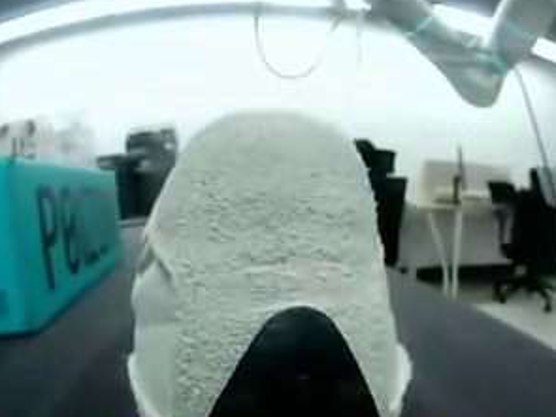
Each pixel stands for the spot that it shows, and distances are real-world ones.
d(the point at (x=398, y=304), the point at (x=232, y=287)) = 29 cm
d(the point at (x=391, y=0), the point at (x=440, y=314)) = 60 cm
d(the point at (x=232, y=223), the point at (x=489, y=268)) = 410 cm
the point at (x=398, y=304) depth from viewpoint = 34 cm
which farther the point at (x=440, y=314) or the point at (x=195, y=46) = The point at (x=195, y=46)
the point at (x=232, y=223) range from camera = 10 cm
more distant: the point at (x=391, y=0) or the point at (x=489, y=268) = The point at (x=489, y=268)
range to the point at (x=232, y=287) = 9 cm
